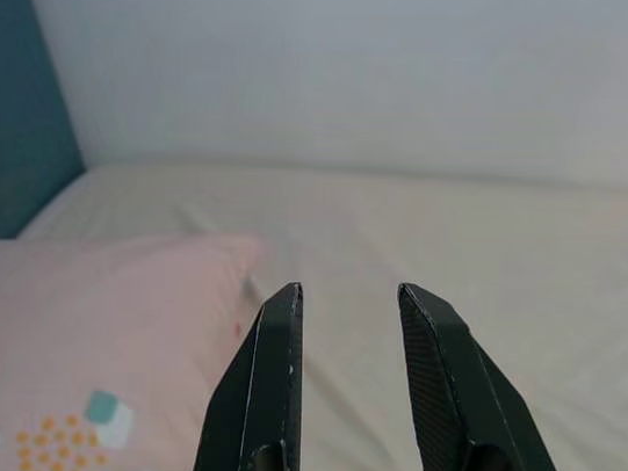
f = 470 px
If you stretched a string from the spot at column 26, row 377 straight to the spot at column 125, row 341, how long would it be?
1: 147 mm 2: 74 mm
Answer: 2: 74 mm
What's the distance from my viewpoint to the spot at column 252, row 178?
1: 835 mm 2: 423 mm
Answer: 1: 835 mm
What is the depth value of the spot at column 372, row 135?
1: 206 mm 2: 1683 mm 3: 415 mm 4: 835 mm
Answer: 4: 835 mm
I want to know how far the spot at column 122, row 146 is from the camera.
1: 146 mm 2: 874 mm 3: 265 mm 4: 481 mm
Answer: 2: 874 mm
